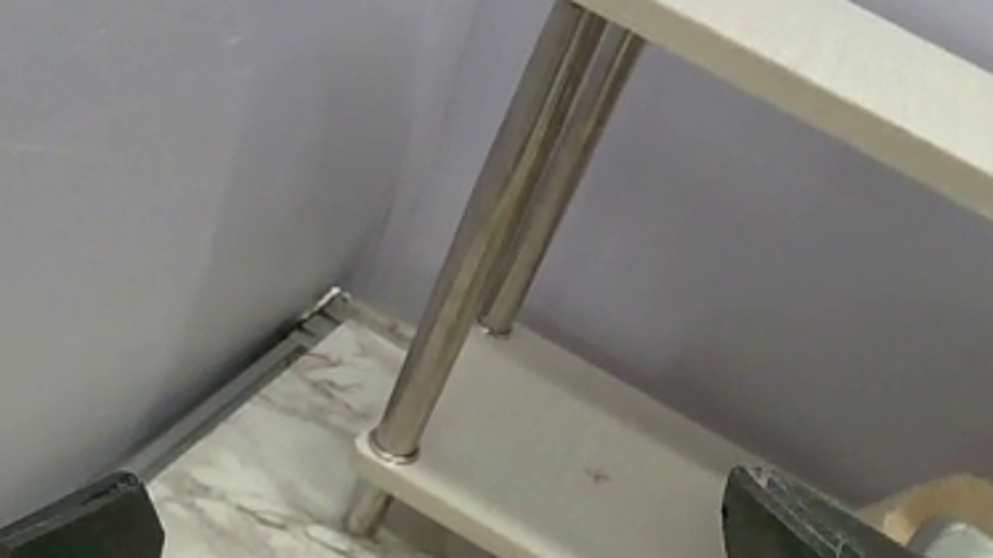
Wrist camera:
How far apart sideways are the gripper tips and the tan roll at [965, 498], and in what direction?
[A] 23.6 cm right [B] 23.6 cm left
A
Does the TCP fall short of the tan roll at [965, 498] after 38 cm along its heading?
[A] Yes [B] No
B
